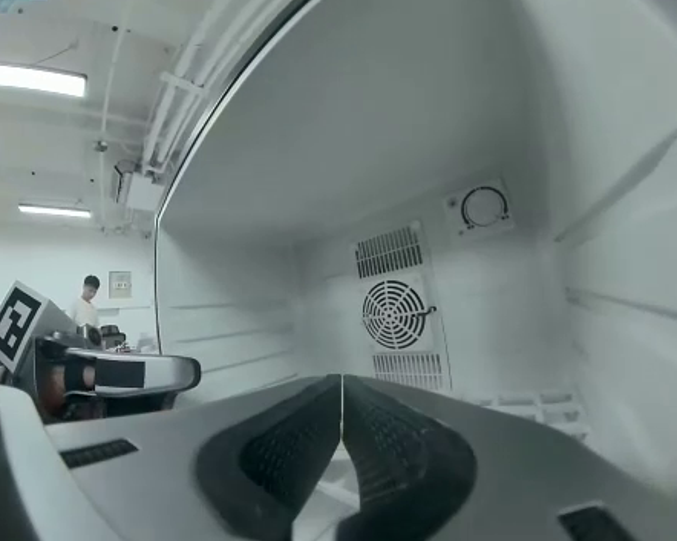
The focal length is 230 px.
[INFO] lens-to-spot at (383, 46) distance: 8.6 centimetres
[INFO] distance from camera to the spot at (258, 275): 33.7 centimetres
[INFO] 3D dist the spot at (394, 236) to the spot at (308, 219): 11.3 centimetres
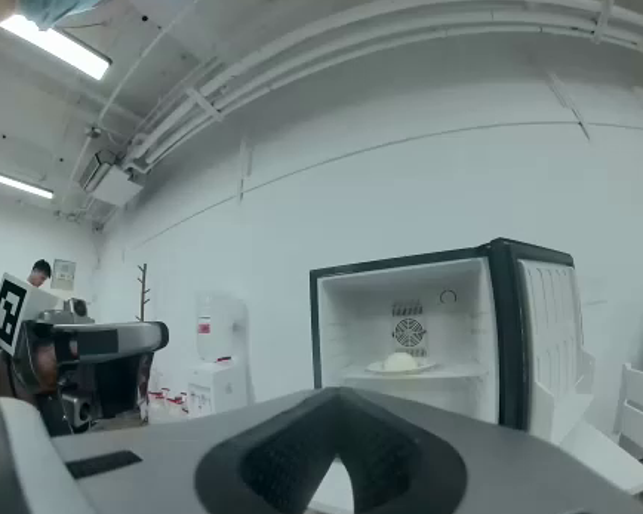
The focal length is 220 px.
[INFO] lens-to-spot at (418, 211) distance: 115.2 centimetres
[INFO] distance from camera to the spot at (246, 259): 158.1 centimetres
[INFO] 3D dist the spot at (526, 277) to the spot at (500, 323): 10.1 centimetres
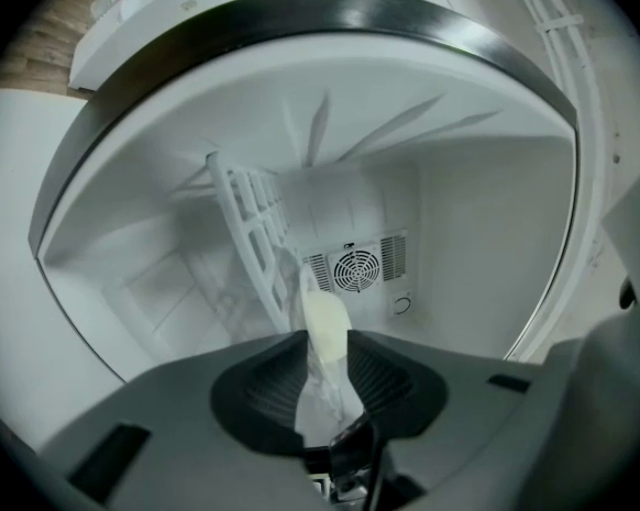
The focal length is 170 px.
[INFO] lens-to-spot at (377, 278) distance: 29.6 centimetres
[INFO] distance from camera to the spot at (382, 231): 26.2 centimetres
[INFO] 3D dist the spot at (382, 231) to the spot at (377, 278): 9.1 centimetres
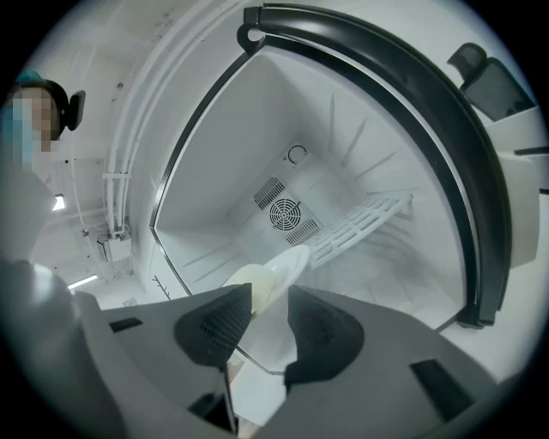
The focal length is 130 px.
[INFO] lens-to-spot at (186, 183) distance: 20.4 centimetres
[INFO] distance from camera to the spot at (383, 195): 16.1 centimetres
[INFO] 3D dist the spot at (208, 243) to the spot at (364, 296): 38.6 centimetres
